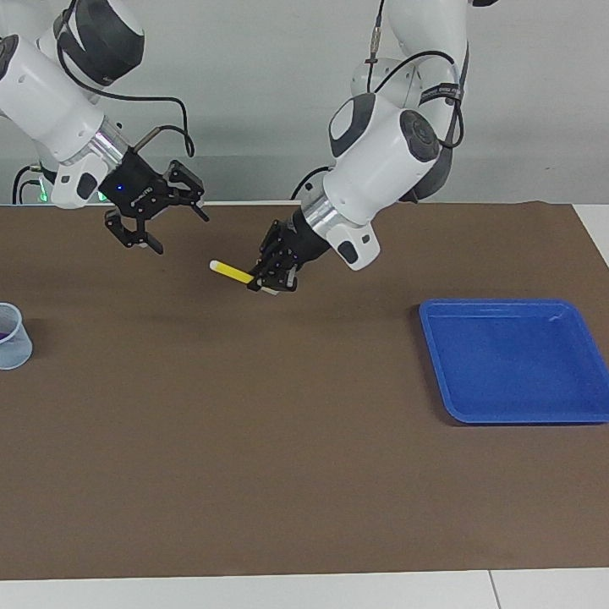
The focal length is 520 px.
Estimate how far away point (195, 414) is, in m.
0.934
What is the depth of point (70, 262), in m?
1.132
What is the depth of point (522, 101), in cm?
177.2
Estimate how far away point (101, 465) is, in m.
0.878
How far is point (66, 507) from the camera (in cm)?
84.0
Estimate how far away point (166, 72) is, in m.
1.628
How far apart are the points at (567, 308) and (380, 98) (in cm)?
68.4
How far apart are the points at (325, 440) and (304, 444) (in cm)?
3.9
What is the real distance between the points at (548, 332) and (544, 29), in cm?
108.4
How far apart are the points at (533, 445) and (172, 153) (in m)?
1.479
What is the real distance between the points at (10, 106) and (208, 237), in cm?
61.9
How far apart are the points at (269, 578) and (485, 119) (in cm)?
171.8
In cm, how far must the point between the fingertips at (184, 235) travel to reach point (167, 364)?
28.9
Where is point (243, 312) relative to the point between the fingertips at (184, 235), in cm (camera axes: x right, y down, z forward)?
9.8, 12.5, 25.3
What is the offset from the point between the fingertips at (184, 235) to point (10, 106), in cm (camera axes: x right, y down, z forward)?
-18.4, -12.1, -21.3
